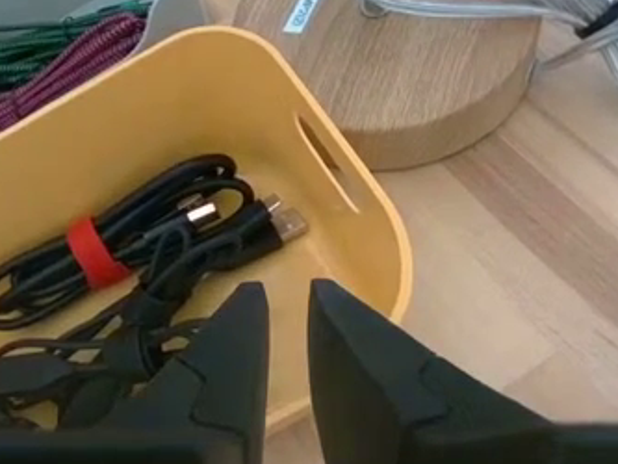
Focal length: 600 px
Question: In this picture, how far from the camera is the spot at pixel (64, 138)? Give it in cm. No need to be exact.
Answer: Estimated at 23 cm.

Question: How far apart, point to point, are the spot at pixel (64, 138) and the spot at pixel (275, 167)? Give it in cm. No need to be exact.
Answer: 9 cm

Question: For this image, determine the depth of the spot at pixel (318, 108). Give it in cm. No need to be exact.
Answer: That's 20 cm.

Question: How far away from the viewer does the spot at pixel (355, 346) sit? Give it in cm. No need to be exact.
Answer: I'd say 8 cm.

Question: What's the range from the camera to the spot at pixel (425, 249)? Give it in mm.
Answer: About 257 mm from the camera.

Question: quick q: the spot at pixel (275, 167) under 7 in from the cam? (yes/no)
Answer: no

